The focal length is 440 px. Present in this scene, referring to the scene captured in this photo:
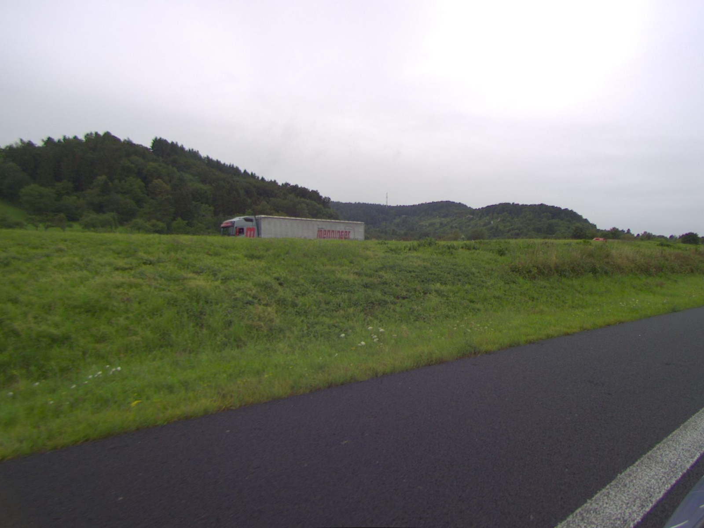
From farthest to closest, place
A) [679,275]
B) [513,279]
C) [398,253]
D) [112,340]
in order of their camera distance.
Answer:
1. [679,275]
2. [398,253]
3. [513,279]
4. [112,340]

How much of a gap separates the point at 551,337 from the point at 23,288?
1002cm

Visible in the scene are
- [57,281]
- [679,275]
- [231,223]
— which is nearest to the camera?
[57,281]

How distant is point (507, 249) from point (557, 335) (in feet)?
43.6

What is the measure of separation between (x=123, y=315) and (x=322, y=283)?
16.6 feet

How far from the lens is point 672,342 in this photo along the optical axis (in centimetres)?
791

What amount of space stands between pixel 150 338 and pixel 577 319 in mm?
9475

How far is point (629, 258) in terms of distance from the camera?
24.8m

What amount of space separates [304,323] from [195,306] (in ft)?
7.05

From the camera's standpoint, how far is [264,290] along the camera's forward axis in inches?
403

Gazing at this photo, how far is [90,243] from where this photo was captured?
1295 centimetres

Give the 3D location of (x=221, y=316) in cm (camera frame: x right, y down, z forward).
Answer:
(-247, 94, 835)

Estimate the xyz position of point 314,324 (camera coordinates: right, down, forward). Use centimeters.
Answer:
(-77, 122, 917)

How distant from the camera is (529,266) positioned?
1750 centimetres

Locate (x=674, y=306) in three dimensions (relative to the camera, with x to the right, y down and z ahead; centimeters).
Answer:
(1053, 134, 1391)

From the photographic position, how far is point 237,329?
8063 mm

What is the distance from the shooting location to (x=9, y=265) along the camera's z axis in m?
9.61

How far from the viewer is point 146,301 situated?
841 cm

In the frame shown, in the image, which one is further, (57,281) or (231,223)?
(231,223)

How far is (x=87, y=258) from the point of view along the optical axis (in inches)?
437

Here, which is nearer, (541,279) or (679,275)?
(541,279)

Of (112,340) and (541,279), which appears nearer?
(112,340)

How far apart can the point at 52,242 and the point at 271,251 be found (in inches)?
240
